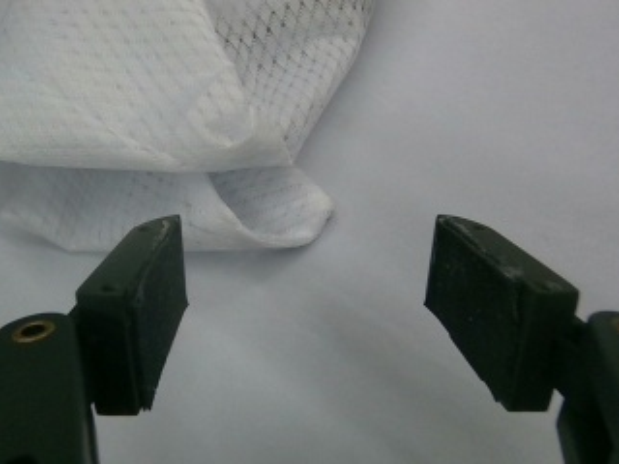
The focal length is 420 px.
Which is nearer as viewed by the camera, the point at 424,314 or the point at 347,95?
the point at 424,314

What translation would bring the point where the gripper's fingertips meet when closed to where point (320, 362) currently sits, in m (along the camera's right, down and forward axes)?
(0.002, 0.038, 0.030)

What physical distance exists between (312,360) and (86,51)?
13.8cm

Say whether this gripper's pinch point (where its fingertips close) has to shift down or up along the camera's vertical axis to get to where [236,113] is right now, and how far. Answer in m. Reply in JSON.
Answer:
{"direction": "up", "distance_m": 0.047}

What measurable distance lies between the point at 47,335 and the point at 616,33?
0.272 meters

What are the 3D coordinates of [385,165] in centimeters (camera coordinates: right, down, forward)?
(3.3, -2.9, 18.4)

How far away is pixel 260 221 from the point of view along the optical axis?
0.170 metres

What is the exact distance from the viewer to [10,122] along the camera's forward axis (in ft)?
0.448

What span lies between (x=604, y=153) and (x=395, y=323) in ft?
0.382

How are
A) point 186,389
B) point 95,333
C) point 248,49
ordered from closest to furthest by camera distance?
point 95,333 < point 186,389 < point 248,49

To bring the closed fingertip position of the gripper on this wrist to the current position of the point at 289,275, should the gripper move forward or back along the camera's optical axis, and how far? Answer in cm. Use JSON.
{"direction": "forward", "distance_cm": 4.7}

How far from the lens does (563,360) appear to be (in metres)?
0.073

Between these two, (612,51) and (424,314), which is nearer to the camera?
(424,314)

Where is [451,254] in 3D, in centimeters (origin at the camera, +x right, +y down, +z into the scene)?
(3.1, 0.5, 9.5)

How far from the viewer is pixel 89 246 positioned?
0.168m

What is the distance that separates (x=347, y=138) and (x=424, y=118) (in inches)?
1.45

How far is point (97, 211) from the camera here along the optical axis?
17.2cm

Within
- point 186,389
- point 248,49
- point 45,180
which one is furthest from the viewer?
point 248,49

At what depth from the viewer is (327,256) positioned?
16.3cm

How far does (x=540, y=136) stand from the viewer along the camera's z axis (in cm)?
18.7

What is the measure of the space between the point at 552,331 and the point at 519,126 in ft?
0.465

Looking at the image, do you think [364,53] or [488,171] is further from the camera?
[364,53]

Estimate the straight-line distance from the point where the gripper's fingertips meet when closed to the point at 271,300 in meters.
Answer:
0.049

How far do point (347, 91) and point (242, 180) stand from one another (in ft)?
0.235

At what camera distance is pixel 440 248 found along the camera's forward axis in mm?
99

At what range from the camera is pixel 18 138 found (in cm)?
13.5

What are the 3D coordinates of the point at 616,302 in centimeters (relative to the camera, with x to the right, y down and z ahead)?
(10.3, 2.4, 14.8)
